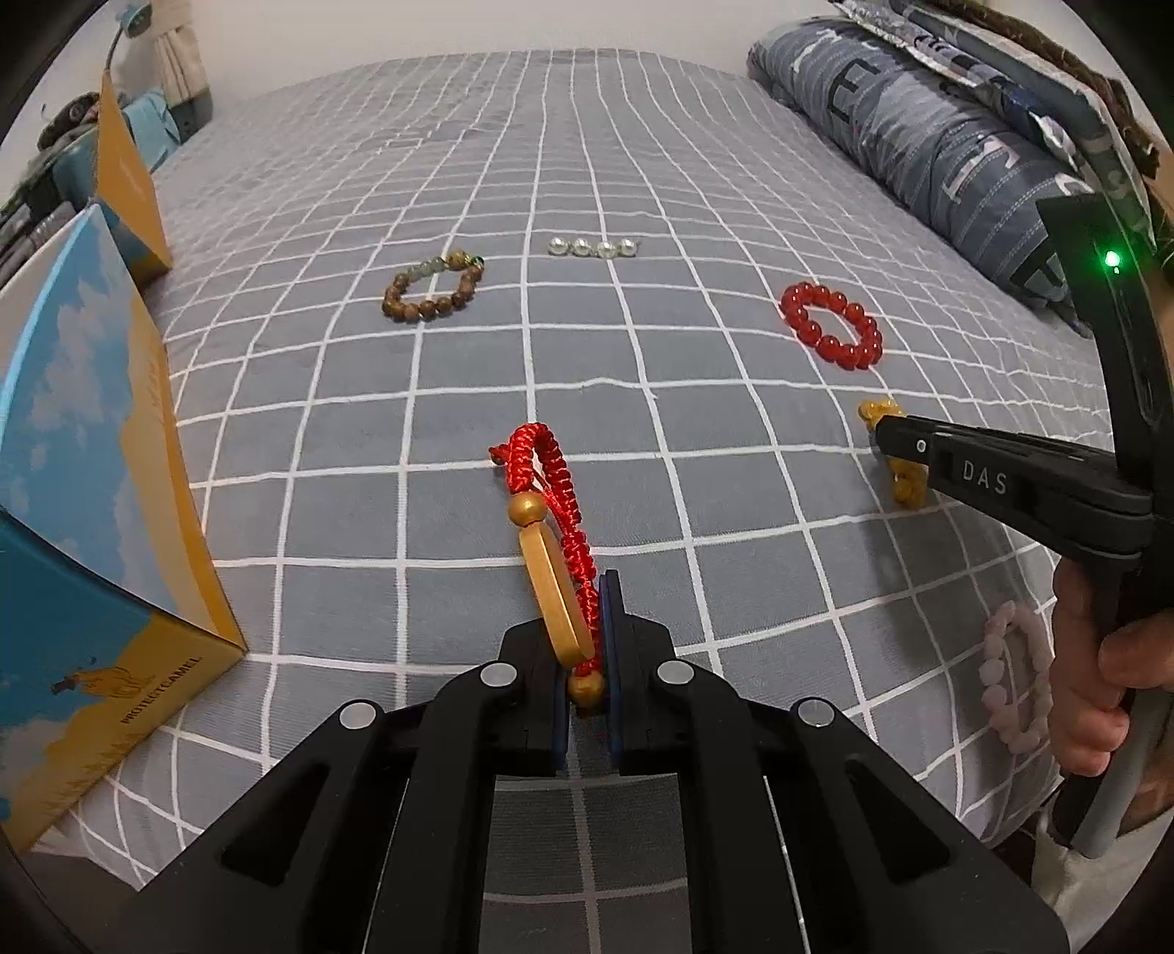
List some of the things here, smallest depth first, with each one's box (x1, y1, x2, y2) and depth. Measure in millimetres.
- brown bead bracelet: [382, 249, 484, 321], 224 mm
- red bead bracelet: [779, 282, 883, 370], 236 mm
- pearl hair clip: [547, 236, 638, 260], 247 mm

